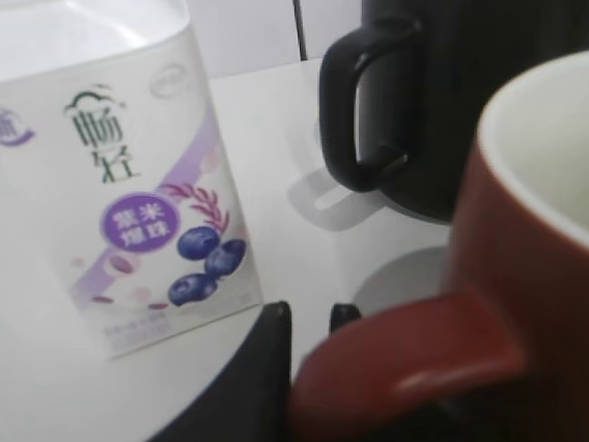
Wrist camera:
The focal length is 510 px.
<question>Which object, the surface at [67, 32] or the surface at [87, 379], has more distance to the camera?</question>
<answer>surface at [87, 379]</answer>
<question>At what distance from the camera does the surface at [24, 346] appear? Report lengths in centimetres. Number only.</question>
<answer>17.2</answer>
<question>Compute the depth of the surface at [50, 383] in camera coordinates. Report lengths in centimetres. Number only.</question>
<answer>15.9</answer>
